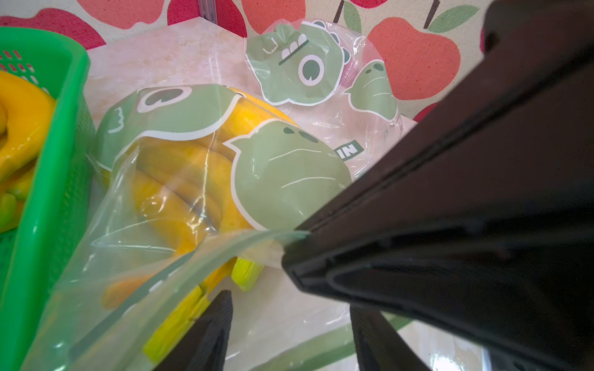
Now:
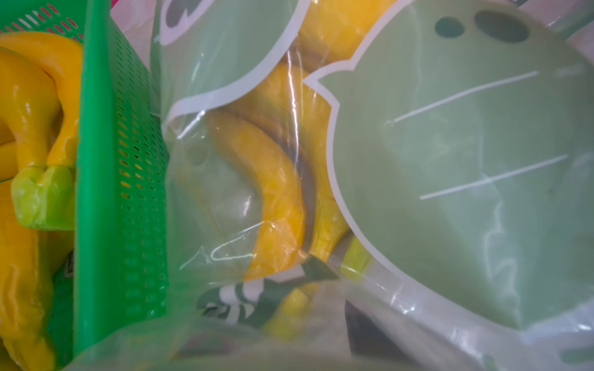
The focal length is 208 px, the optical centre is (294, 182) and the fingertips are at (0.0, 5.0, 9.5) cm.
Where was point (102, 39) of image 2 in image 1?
[75, 98]
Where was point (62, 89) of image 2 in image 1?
[14, 121]
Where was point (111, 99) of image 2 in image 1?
[73, 140]
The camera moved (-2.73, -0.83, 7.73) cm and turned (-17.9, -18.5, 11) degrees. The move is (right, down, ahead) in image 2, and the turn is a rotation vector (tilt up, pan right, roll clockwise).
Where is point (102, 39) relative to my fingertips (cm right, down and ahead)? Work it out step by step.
In image 1: (75, 98)
Lens distortion: small
With the camera's turn undone = (75, 98) rotated by (17.9, 18.5, -11) degrees = (150, 80)
Disparity in x = 150 - 102 = 48 px
Pixels from centre = 150 - 294 = -144 px
Depth = (focal length * move right - pixels from centre * move ahead) / disparity = (208 * (-2.73) - (-144) * 7.73) / 48 = (-567.84 - (-1113.12)) / 48 = 545.28 / 48 = 11.4 cm
Right of the camera: about -10.6 cm
Down from the camera: about -7.4 cm
Offset = (right, down, depth) - fingertips = (-10.6, -7.4, 11.4) - (0.0, 5.0, 9.5) = (-10.6, -12.4, 1.9) cm
Between the fingers? no
